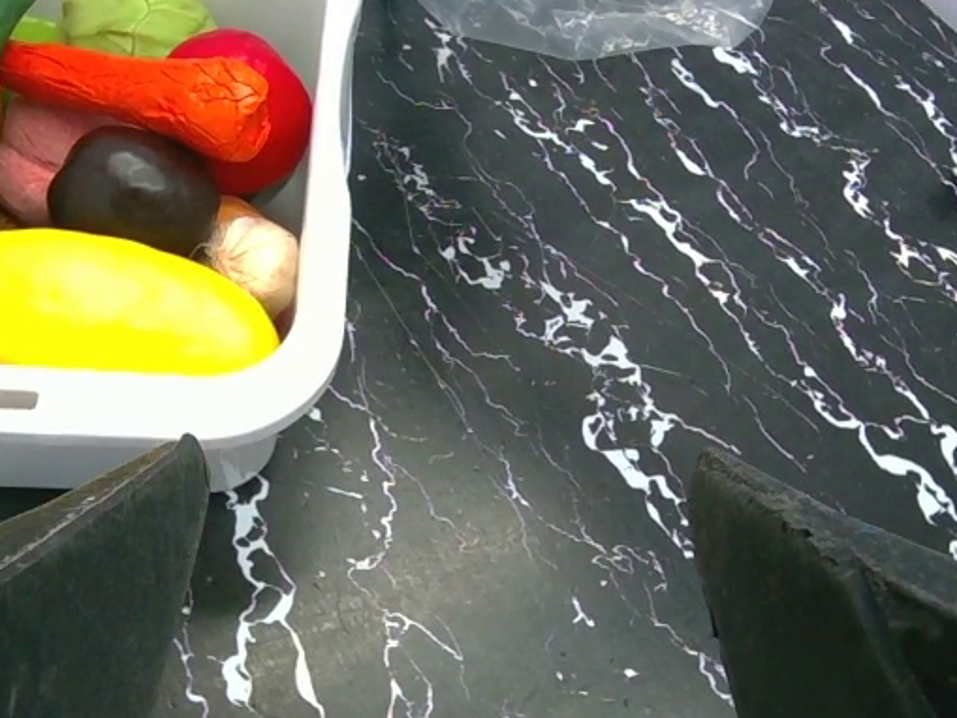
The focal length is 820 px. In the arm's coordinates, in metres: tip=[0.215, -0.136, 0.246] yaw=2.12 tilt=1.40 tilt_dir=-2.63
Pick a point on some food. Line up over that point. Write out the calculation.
Food: at (66, 299)
Going straight down, the gripper lands at: (334, 679)
Error right in the image ≈ -0.107 m
Error up in the image ≈ 0.094 m
Image right, in the arm's axes = (cos(yaw), sin(yaw)) = (cos(2.12), sin(2.12)) = (-0.522, 0.853)
Image up, in the arm's axes = (-sin(yaw), cos(yaw)) = (-0.853, -0.522)
Move = error right × image right + error up × image up = -0.107 × (-0.522, 0.853) + 0.094 × (-0.853, -0.522) = (-0.024, -0.140) m
Target = tip + move = (0.215, -0.136) + (-0.024, -0.140) = (0.191, -0.276) m
Length of the move = √((-0.024)² + (-0.140)²) = 0.142 m
Lined up before the move (within 0.02 m)? 0.142 ≥ 0.02, so no
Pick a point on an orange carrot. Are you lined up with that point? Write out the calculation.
Orange carrot: at (194, 98)
Going straight down, the gripper lands at: (334, 679)
Error right in the image ≈ -0.080 m
Error up in the image ≈ 0.183 m
Image right, in the arm's axes = (cos(yaw), sin(yaw)) = (cos(2.12), sin(2.12)) = (-0.522, 0.853)
Image up, in the arm's axes = (-sin(yaw), cos(yaw)) = (-0.853, -0.522)
Move = error right × image right + error up × image up = -0.080 × (-0.522, 0.853) + 0.183 × (-0.853, -0.522) = (-0.114, -0.164) m
Target = tip + move = (0.215, -0.136) + (-0.114, -0.164) = (0.101, -0.300) m
Length of the move = √((-0.114)² + (-0.164)²) = 0.200 m
Lined up (within 0.02 m)? 0.200 ≥ 0.02, so no
